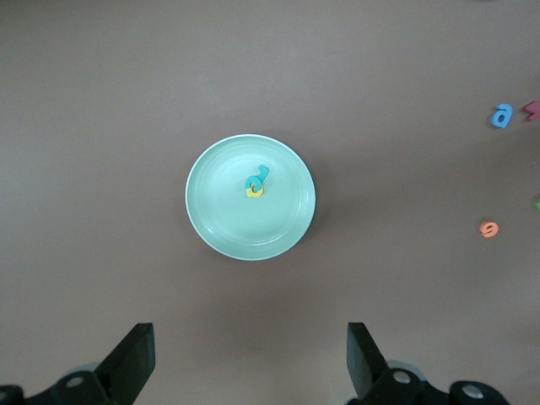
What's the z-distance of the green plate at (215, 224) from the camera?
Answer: 52.0 cm
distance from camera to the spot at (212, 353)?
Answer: 59.4 cm
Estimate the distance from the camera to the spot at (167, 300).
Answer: 56.7 cm
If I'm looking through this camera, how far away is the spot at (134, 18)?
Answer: 45.7 cm
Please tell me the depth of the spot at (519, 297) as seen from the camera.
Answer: 56.7 cm
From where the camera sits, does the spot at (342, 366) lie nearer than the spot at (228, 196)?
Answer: no
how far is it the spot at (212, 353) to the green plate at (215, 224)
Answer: 25.0 cm
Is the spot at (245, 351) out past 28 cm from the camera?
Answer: yes
